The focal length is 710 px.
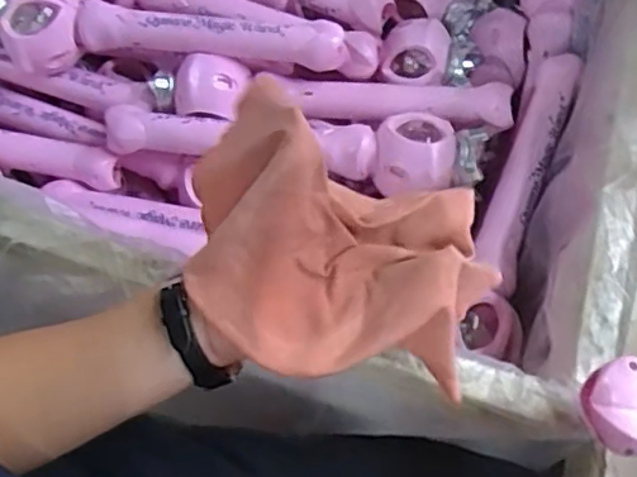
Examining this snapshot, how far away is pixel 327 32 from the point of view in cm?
65.9

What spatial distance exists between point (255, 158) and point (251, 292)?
0.082 metres

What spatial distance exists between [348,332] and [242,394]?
9.71 inches

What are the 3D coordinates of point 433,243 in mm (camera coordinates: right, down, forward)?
(62, 2, 386)

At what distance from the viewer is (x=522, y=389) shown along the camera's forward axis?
43.5 centimetres

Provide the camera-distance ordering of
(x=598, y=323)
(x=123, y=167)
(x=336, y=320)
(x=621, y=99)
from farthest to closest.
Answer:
(x=123, y=167) → (x=621, y=99) → (x=598, y=323) → (x=336, y=320)

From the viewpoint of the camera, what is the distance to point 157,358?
0.384m

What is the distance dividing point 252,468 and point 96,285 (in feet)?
0.568

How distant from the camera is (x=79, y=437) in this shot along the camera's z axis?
40.4cm

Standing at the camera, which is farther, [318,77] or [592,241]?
[318,77]

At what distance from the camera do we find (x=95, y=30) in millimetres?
680

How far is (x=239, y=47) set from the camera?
67.5cm

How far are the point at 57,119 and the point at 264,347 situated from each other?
46.8cm

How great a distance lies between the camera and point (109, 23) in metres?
0.674

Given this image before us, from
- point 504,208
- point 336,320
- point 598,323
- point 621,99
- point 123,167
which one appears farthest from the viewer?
point 123,167

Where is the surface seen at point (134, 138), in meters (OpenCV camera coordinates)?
(-0.177, -0.097, 0.674)

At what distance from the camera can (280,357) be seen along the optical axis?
372 mm

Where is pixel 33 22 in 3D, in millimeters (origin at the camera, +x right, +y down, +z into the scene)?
(-277, -210, 668)

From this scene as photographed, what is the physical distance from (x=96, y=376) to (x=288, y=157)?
0.157 metres

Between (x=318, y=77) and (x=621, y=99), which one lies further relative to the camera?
(x=318, y=77)

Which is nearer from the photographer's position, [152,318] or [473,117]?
[152,318]

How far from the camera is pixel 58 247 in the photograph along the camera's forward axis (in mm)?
465

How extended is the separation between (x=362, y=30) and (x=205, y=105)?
180 millimetres
